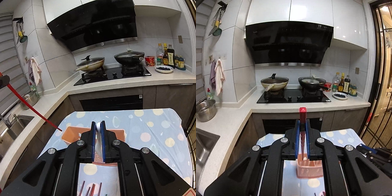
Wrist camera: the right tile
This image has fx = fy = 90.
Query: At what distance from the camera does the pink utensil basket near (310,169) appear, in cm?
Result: 25.0 centimeters
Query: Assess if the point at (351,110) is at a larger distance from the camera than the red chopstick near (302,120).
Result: yes
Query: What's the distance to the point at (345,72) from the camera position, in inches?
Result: 50.3 inches
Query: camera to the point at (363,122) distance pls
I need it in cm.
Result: 96.6 centimeters
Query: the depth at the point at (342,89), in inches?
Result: 44.4 inches
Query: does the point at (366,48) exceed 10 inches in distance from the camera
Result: yes
